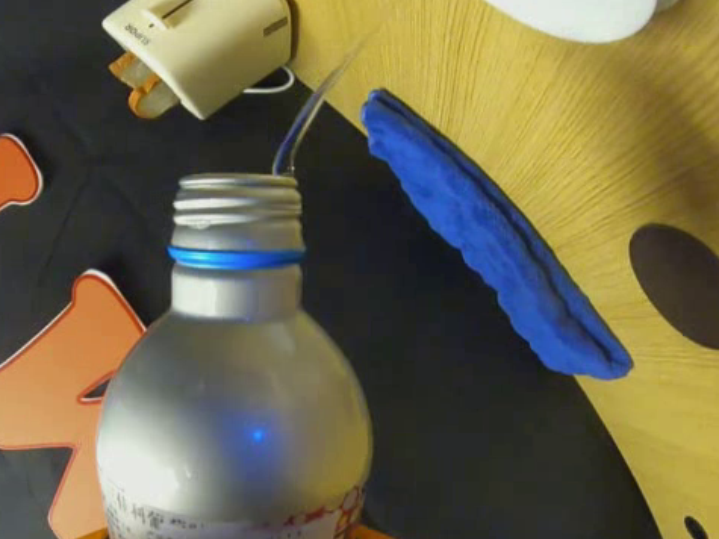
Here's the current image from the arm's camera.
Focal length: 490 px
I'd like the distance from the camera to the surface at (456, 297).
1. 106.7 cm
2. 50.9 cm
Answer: 2
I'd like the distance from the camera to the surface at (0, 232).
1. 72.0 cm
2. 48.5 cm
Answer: 2
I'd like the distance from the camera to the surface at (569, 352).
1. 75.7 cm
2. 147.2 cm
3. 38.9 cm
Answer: 3
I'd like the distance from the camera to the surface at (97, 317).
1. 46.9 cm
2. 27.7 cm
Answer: 1
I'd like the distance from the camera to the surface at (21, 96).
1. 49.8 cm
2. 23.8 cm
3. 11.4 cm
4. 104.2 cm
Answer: 1
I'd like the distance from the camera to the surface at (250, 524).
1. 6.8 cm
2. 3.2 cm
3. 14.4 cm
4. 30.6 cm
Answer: 1
